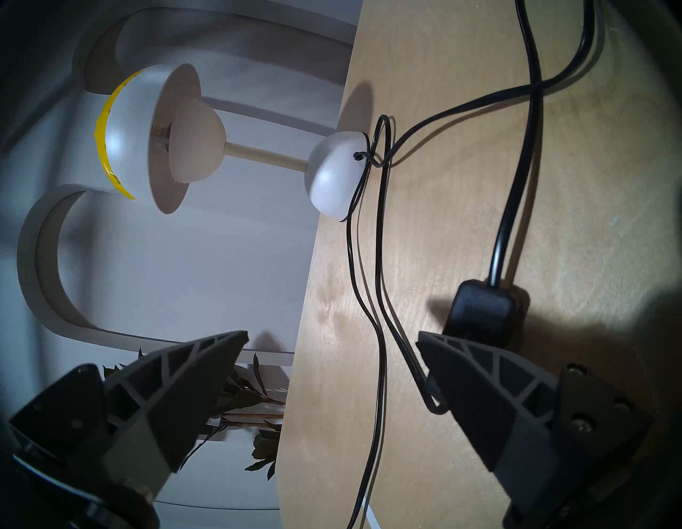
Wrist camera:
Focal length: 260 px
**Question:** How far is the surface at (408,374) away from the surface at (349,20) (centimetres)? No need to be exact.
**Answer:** About 203 centimetres.

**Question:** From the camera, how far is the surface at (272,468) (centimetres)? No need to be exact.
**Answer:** About 107 centimetres.

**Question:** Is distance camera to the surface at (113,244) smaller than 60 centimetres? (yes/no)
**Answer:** No.

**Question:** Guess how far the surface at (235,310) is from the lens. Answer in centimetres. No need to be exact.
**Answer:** About 150 centimetres.

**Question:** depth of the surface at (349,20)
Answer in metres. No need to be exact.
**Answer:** About 1.41 metres.

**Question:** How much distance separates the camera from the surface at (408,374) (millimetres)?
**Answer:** About 168 millimetres.

